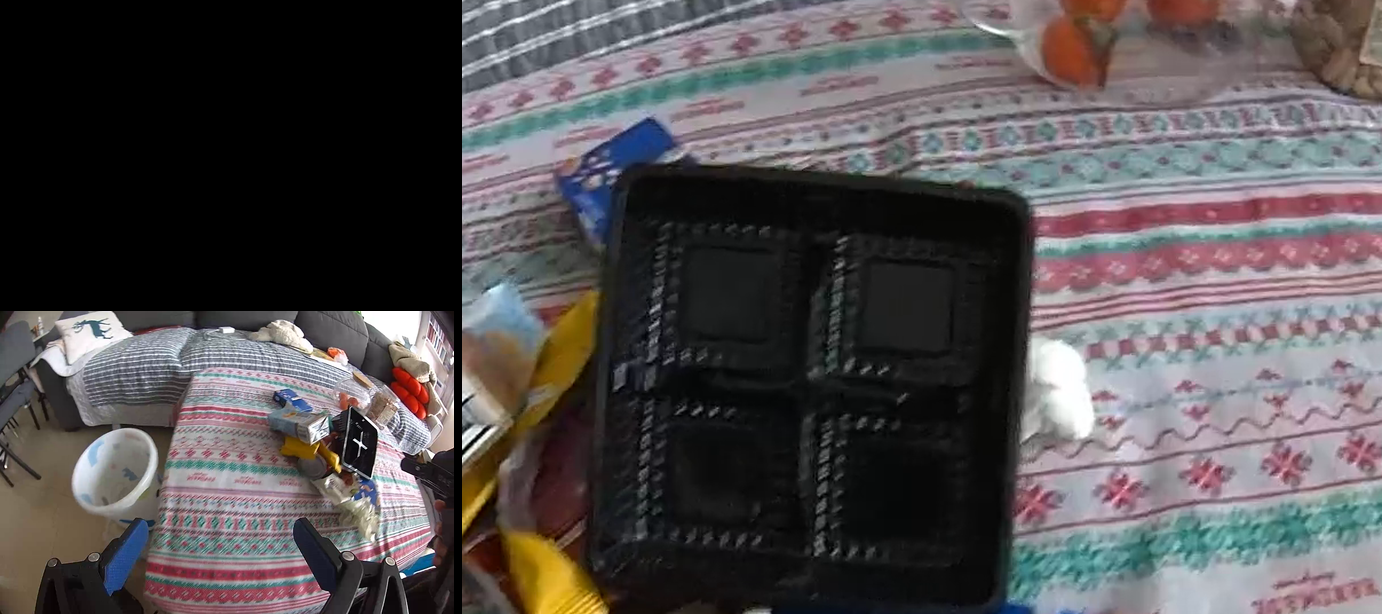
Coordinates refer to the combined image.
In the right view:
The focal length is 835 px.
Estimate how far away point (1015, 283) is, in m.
0.22
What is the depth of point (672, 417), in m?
0.22
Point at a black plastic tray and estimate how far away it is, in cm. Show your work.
Location: (814, 393)
Edges: (787, 607), (825, 172)
Span in the image = √((825 − 787)² + (607 − 172)²) = 437 px
Real span ≈ 11.5 cm
Distance from the camera = focal length × real span ÷ span in the image = 835 × 11.5 ÷ 437 = 22.0 cm
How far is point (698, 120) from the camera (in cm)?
41.5
